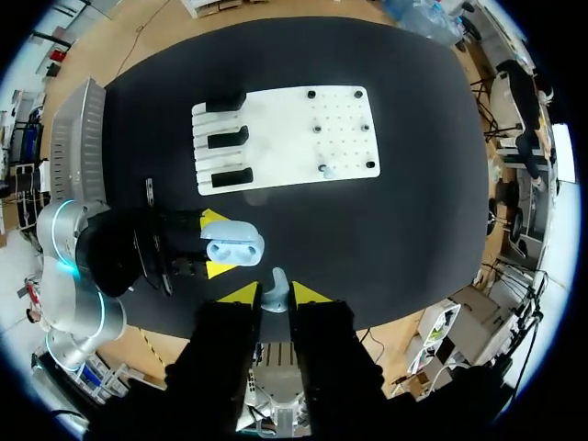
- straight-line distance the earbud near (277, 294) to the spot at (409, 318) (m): 1.614
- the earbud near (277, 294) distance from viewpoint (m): 0.092
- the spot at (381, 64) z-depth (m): 0.247
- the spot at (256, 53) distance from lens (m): 0.253
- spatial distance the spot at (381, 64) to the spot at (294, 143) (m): 0.245
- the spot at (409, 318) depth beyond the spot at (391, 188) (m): 0.816
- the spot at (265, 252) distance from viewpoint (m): 0.319
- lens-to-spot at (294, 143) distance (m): 0.280
